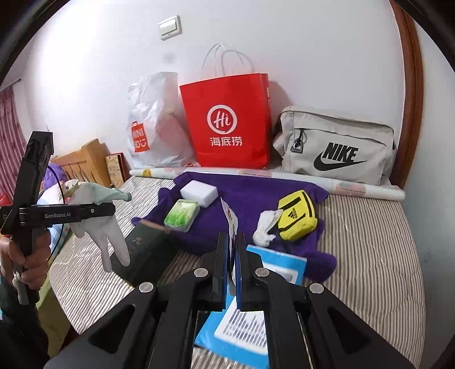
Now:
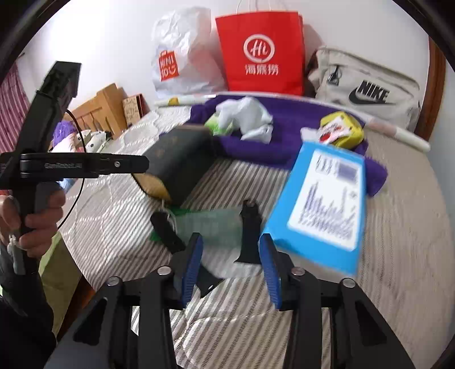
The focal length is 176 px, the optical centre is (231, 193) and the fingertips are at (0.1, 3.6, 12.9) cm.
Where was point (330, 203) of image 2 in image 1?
[252, 318]
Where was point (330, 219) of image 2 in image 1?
[250, 331]
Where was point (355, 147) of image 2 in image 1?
[307, 235]
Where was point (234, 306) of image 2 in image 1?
out of view
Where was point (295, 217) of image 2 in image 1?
[221, 329]
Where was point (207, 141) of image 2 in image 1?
[166, 240]
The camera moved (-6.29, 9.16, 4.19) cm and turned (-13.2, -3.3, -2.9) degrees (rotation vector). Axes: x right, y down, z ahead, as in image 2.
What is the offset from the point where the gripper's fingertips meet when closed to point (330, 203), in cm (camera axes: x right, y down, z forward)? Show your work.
Same point in image 1: (252, 318)
Lens distortion: too large to triangulate
Estimated depth ≈ 14.5 cm
Right of the camera ≈ 9.2 cm
Down from the camera ≈ 0.9 cm
From the fingertips = (right, down, depth) - fingertips = (9.2, 0.9, 14.5) - (0.1, 3.6, 12.9) = (9.1, -2.7, 1.6) cm
Between the fingers? no
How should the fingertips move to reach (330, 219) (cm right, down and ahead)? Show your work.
Same point in image 1: (250, 331)
Lens distortion: too large to triangulate
Estimated depth ≈ 13.5 cm
Right of the camera ≈ 8.7 cm
Down from the camera ≈ 2.3 cm
From the fingertips = (right, down, depth) - fingertips = (8.7, 2.3, 13.5) - (0.1, 3.6, 12.9) = (8.6, -1.3, 0.6) cm
Between the fingers? no
